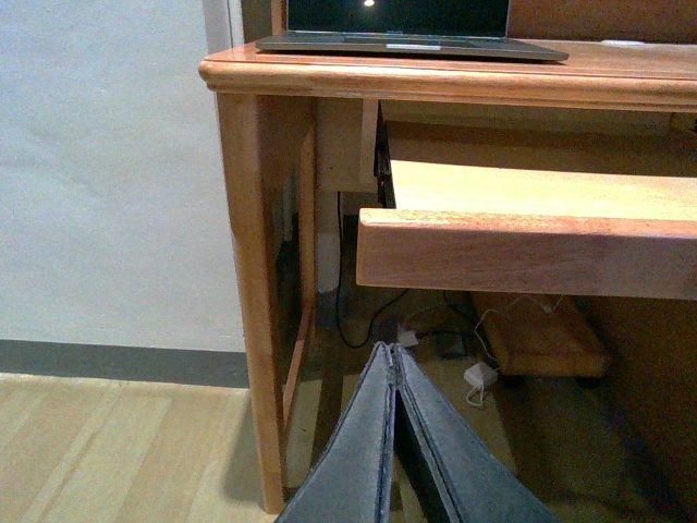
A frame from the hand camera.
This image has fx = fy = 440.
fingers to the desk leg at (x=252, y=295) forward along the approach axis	350 mm.
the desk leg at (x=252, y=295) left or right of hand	Left.
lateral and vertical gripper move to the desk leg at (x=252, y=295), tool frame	121 mm to the left and 215 mm down.
